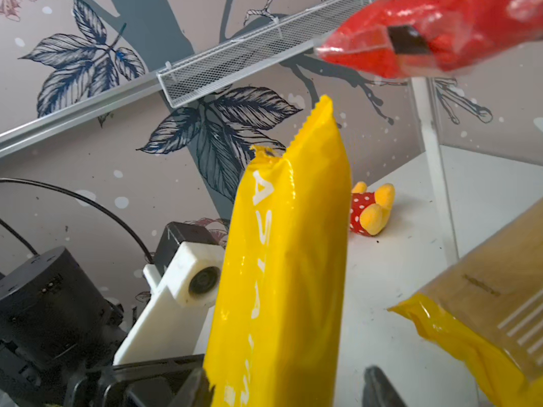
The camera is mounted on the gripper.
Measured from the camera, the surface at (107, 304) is 28.7 centimeters away.
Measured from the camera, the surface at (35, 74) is 56.1 centimeters away.
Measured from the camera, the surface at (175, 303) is 21.4 centimeters away.
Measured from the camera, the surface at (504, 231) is 24.3 centimeters away.
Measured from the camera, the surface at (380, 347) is 42.7 centimeters away.
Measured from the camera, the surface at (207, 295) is 21.3 centimeters away.
